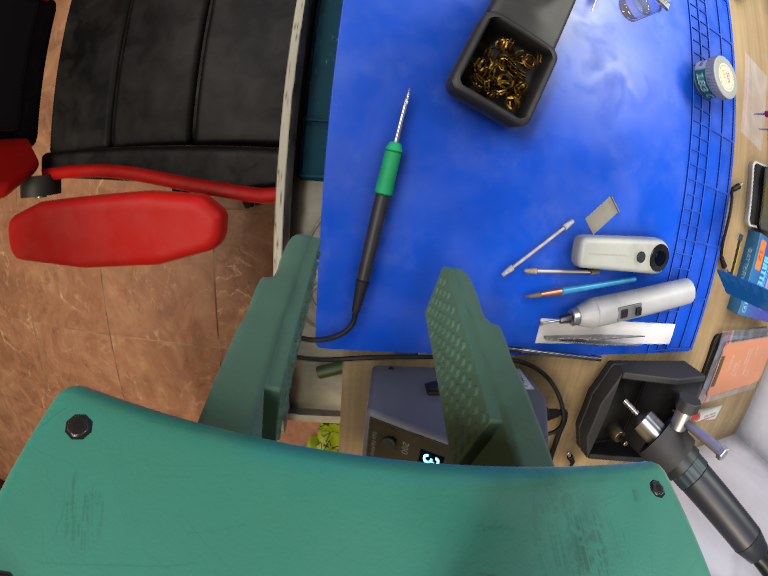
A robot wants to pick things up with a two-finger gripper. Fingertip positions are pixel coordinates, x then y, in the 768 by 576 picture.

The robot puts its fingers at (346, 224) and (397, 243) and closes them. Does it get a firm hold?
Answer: Yes

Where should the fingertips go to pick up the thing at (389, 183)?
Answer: [[350, 220], [397, 237]]

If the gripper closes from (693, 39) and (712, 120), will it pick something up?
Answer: Yes

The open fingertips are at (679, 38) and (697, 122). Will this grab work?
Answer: No

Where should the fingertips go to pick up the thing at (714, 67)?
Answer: [[697, 47], [714, 111]]

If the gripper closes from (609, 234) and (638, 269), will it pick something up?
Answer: No

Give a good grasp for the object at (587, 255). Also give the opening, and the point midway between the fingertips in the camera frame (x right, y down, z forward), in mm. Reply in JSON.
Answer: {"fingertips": [[614, 281], [622, 222]], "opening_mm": 50, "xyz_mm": [195, -30, 269]}

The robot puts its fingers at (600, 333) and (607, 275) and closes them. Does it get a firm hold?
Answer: Yes

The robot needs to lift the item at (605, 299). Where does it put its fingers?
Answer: [[617, 324], [621, 277]]

